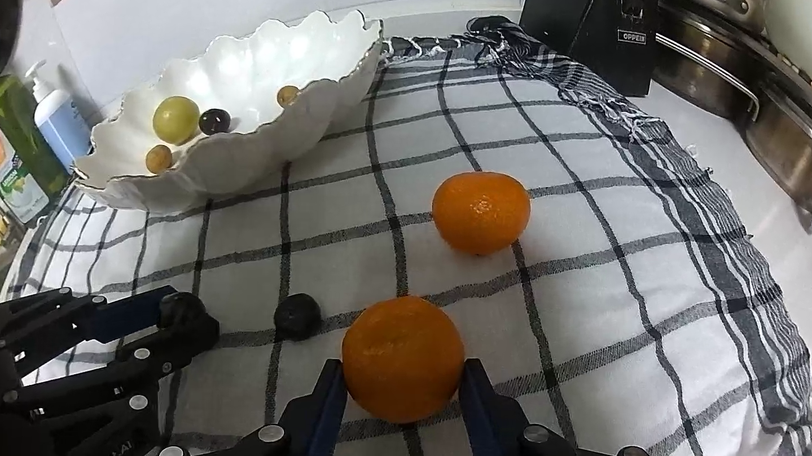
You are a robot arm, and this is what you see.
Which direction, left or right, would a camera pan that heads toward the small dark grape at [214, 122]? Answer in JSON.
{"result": "left"}
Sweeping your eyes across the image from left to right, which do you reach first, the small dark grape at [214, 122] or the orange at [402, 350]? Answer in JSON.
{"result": "the small dark grape"}
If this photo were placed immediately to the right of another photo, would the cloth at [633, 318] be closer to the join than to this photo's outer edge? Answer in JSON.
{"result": "no"}
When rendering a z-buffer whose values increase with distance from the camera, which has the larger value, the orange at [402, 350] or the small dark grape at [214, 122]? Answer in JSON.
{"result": "the small dark grape"}
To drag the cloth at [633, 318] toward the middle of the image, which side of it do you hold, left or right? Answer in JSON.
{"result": "left"}
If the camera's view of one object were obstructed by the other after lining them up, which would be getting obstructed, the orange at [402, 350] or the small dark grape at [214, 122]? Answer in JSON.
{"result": "the small dark grape"}
